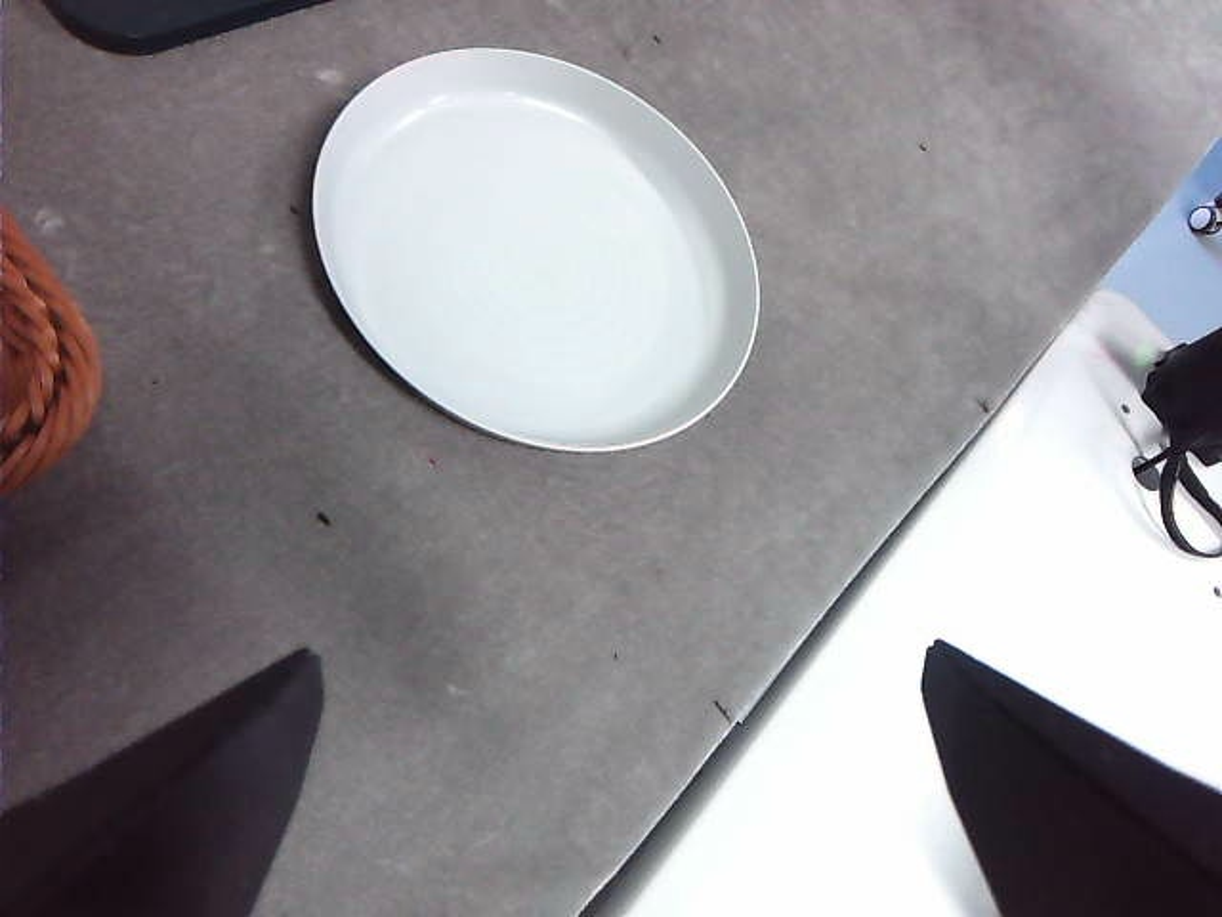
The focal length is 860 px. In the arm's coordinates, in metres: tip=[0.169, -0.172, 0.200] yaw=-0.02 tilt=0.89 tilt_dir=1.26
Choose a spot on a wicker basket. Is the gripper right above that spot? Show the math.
Wicker basket: at (48, 348)
Where the gripper would land: (440, 804)
Gap right in the picture: about -0.119 m
Gap up in the picture: about 0.096 m
Picture right, in the arm's axes = (cos(yaw), sin(yaw)) = (cos(-0.02), sin(-0.02)) = (1.000, -0.020)
Picture up, in the arm's axes = (-sin(yaw), cos(yaw)) = (0.020, 1.000)
Move = gap right * picture right + gap up * picture up = -0.119 * (1.000, -0.020) + 0.096 * (0.020, 1.000) = (-0.117, 0.098) m
New position = tip + move = (0.169, -0.172) + (-0.117, 0.098) = (0.052, -0.074) m
Distance to move = sqrt((-0.117)^2 + 0.098^2) = 0.153 m
Lined up (within 0.02 m)? 0.153 >= 0.02, so no
